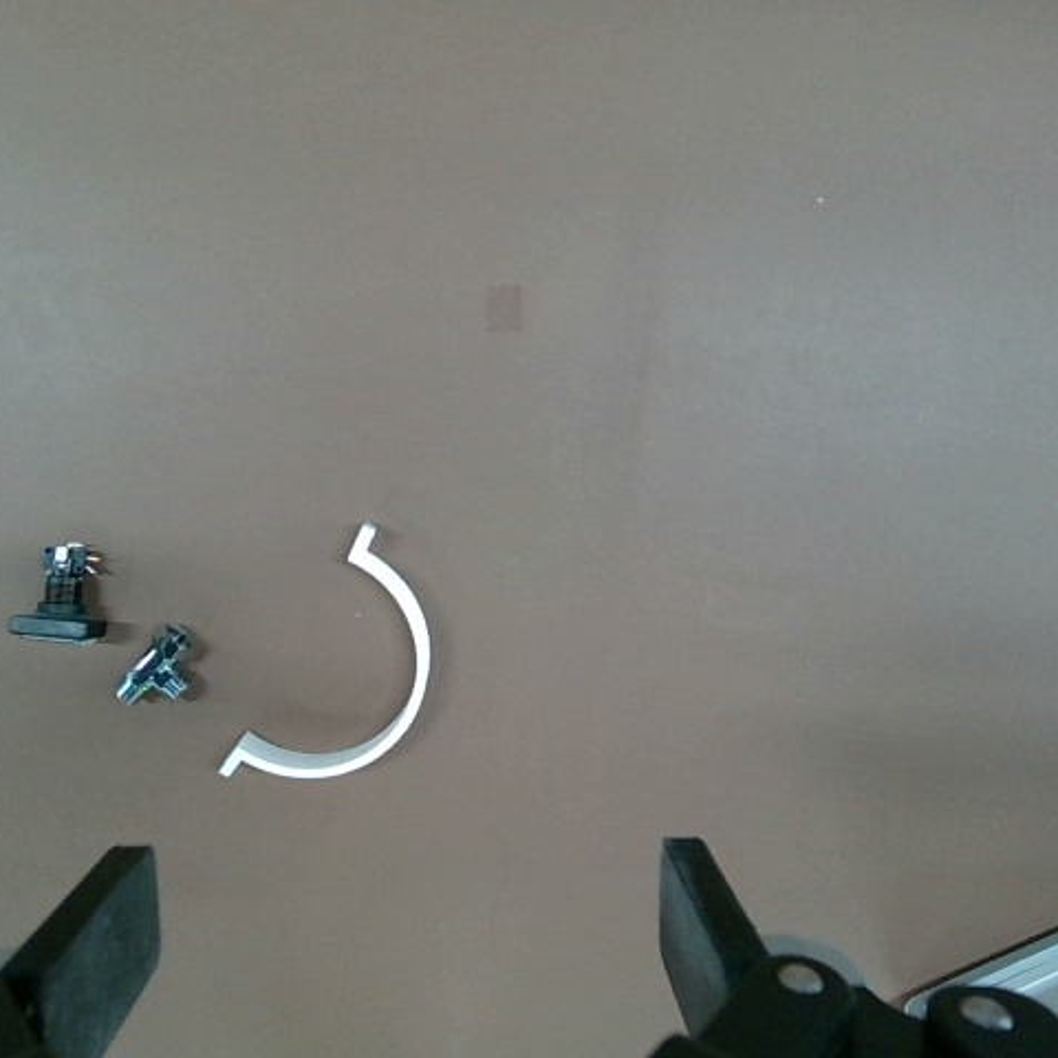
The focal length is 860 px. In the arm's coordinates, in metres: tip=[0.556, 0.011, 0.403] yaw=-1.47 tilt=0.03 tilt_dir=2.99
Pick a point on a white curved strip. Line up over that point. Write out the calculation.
White curved strip: at (252, 750)
Where the gripper would land: (457, 558)
Gap right in the image: about -0.142 m
Gap up in the image: about -0.128 m
Image right, in the arm's axes = (cos(yaw), sin(yaw)) = (cos(-1.47), sin(-1.47)) = (0.101, -0.995)
Image up, in the arm's axes = (-sin(yaw), cos(yaw)) = (0.995, 0.101)
Move = gap right * image right + gap up * image up = -0.142 * (0.101, -0.995) + (-0.128) * (0.995, 0.101) = (-0.142, 0.128) m
Goal = tip + move = (0.556, 0.011) + (-0.142, 0.128) = (0.414, 0.139) m
Distance to move = sqrt((-0.142)^2 + 0.128^2) = 0.191 m
Lined up before moving (within 0.02 m)? 0.191 >= 0.02, so no
